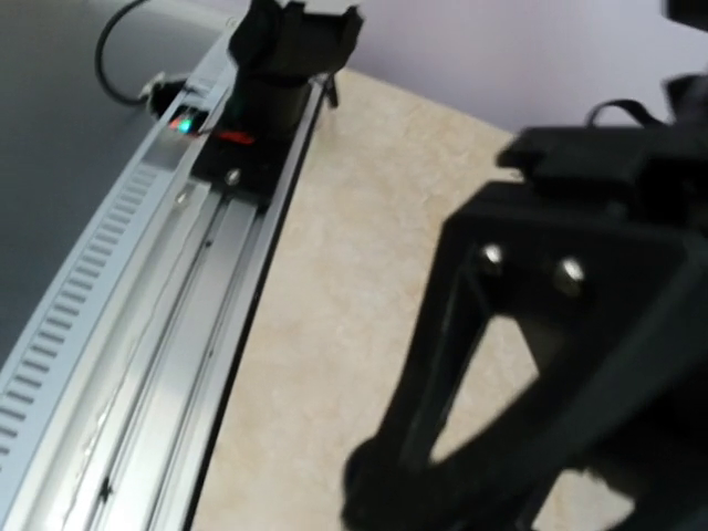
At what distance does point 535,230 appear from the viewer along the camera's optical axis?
11.4 centimetres

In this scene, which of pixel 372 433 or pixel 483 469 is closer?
pixel 483 469

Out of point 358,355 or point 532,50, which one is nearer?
point 358,355

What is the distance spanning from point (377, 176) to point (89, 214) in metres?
0.261

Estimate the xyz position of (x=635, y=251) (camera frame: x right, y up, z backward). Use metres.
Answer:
(0.052, 0.003, -0.095)

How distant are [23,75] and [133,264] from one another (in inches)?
9.64

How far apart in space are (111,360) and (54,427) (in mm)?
54

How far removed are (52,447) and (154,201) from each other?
200 mm

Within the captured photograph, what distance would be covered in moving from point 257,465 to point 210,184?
22.9cm

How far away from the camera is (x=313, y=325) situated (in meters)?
0.393

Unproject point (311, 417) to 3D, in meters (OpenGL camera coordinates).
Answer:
(-0.023, -0.095, -0.347)

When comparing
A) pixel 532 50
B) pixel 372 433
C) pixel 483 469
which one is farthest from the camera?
pixel 532 50

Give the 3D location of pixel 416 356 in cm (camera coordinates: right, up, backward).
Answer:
(1.5, -2.0, -12.3)

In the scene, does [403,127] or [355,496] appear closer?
[355,496]

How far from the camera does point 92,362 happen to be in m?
0.320

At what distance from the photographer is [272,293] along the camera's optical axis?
399 mm

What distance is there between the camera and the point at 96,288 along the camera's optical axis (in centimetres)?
35.1

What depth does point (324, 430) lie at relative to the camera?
34.4cm

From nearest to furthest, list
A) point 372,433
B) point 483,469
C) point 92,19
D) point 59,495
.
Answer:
point 483,469, point 59,495, point 372,433, point 92,19

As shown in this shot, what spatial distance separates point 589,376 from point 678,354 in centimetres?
1.9

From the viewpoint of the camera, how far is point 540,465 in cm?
9.3

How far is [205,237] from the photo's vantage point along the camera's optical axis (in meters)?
0.410

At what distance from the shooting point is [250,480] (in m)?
0.308
